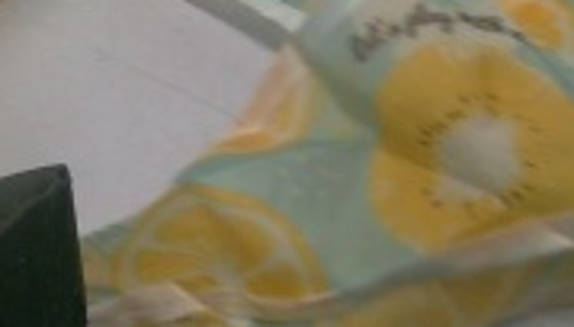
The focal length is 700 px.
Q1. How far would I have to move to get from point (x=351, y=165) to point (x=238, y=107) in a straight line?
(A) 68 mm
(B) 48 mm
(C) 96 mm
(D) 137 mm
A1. (A) 68 mm

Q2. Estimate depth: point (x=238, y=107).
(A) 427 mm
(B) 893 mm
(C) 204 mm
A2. (C) 204 mm

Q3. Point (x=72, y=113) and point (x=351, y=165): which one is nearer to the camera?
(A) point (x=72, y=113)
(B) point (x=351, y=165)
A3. (B) point (x=351, y=165)

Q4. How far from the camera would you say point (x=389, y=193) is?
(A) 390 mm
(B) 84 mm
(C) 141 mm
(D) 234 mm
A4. (C) 141 mm

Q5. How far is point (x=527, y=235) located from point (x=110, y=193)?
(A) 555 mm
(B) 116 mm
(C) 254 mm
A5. (B) 116 mm

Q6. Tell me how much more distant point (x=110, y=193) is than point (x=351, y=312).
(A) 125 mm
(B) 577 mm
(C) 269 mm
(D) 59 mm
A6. (D) 59 mm

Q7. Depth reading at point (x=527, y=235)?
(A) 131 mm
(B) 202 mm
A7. (A) 131 mm

